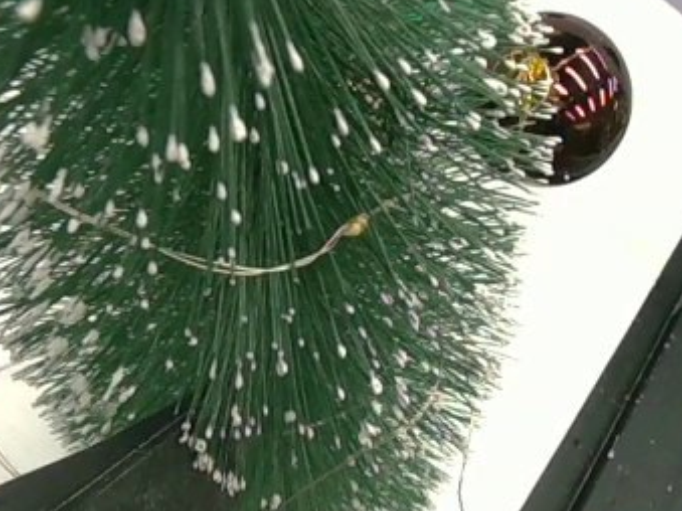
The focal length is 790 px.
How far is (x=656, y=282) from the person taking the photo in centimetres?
53.3

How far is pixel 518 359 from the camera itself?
46.2cm

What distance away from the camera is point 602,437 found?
0.448 meters

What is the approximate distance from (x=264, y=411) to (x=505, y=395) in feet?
1.087

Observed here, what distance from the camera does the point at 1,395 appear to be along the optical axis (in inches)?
14.62

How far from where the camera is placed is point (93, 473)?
10.3 centimetres

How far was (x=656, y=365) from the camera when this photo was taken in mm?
486

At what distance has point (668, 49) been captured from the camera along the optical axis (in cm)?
70.1

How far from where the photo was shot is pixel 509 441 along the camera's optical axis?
0.430 meters

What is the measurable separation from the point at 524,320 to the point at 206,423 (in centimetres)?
37.6

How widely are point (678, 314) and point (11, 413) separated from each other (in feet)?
1.338

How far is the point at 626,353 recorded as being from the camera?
48.9 cm

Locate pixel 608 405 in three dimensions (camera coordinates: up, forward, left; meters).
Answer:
(-0.092, 0.462, -0.164)

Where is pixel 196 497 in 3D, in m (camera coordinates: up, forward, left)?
(-0.038, 0.126, 0.022)

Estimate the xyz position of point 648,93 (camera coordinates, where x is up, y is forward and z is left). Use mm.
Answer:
(140, 654, -264)
